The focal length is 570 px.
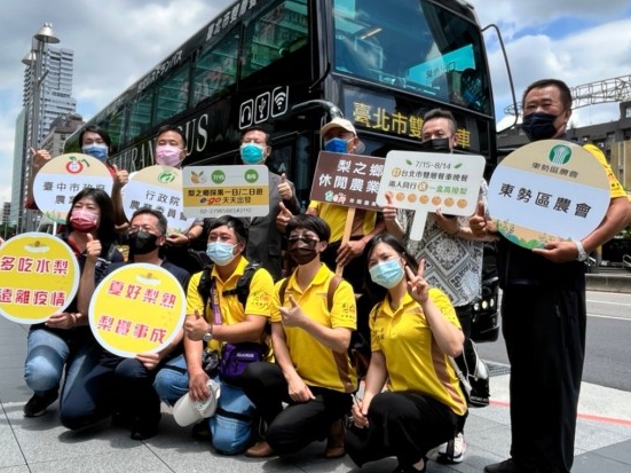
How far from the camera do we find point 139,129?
8.99 meters

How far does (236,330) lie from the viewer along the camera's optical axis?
10.5 feet

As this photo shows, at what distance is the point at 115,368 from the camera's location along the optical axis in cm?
348

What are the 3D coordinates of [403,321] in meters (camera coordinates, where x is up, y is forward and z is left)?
(-0.43, 2.88, -0.44)

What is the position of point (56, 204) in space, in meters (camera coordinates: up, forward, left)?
(0.23, 4.07, 1.88)

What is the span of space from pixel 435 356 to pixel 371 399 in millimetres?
387

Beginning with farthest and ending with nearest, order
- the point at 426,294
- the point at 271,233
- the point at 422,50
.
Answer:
the point at 422,50 > the point at 271,233 > the point at 426,294

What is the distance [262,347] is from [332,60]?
2.70 metres

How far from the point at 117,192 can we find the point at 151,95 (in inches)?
190

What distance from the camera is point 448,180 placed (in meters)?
3.07

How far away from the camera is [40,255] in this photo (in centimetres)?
352

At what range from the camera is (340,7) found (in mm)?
5104

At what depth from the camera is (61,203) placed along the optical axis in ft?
13.4

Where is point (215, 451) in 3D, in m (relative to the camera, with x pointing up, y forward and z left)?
(-1.21, 3.21, 0.56)

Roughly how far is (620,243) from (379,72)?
41.7 meters

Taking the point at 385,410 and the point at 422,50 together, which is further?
the point at 422,50

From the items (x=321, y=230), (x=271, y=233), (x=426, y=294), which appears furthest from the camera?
(x=271, y=233)

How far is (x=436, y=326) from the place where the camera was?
2688 mm

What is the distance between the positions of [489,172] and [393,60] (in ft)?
5.17

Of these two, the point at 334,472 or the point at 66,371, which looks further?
the point at 66,371

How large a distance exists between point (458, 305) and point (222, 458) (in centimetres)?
160

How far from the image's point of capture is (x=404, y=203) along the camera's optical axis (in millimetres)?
3154

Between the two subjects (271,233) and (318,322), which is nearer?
(318,322)
